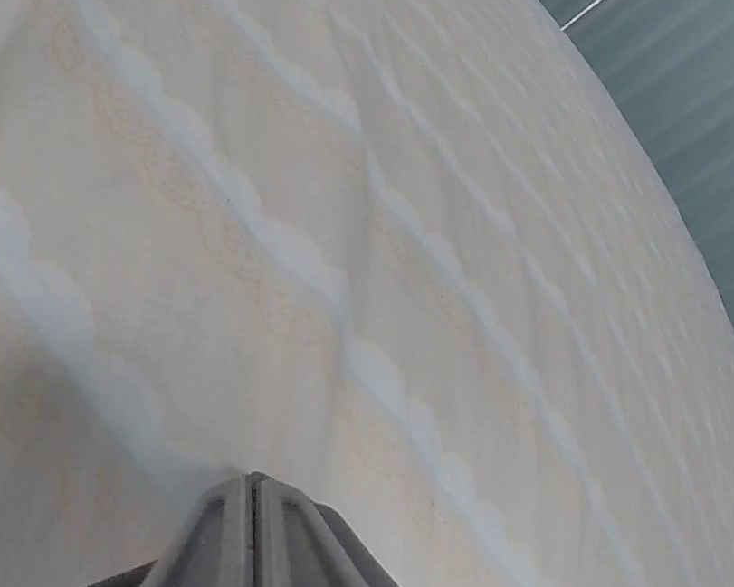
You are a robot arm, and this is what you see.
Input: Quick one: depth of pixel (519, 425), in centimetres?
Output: 22.1 cm
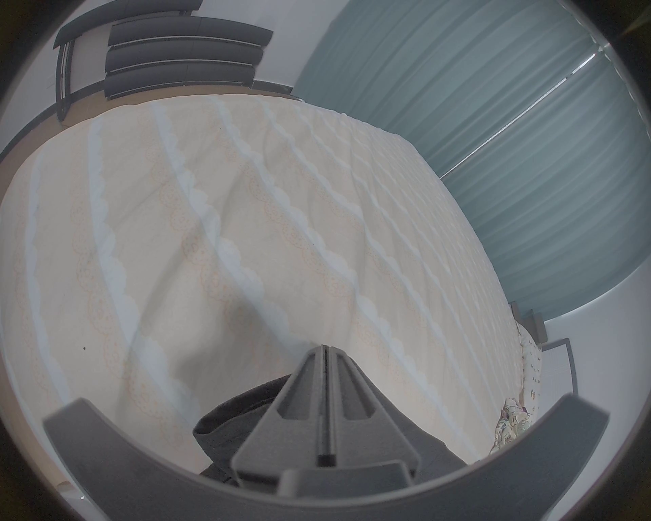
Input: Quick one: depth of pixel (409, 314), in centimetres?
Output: 19.0 cm
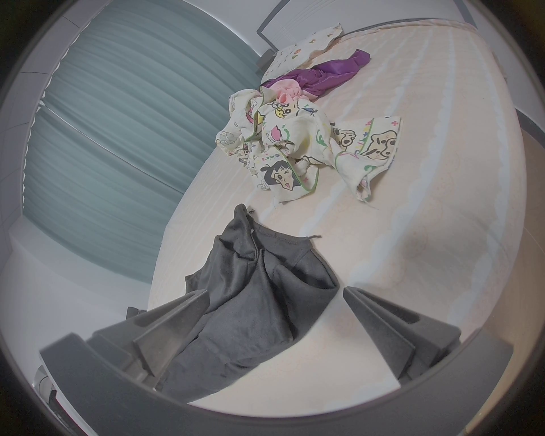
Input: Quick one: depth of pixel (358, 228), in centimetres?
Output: 12.0 cm
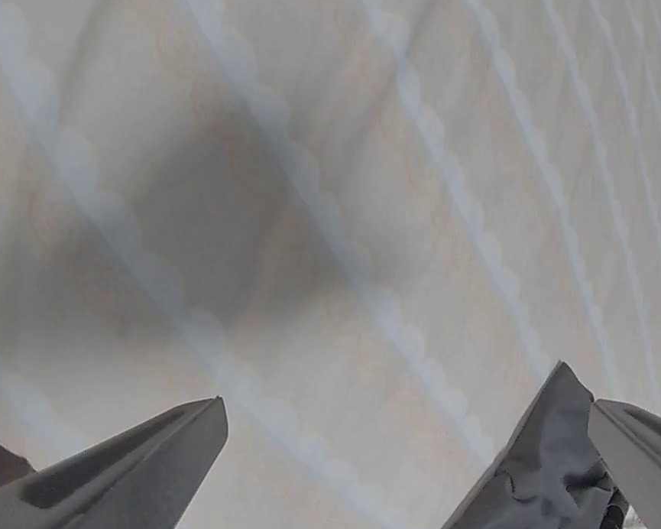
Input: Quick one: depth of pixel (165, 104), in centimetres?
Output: 14.7 cm
